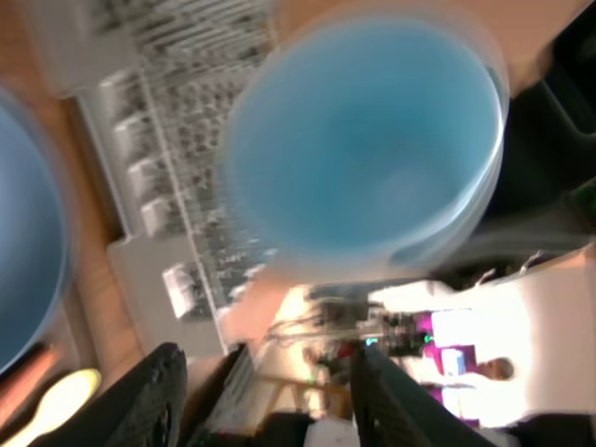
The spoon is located 32.0 centimetres from the end effector's fingertips.
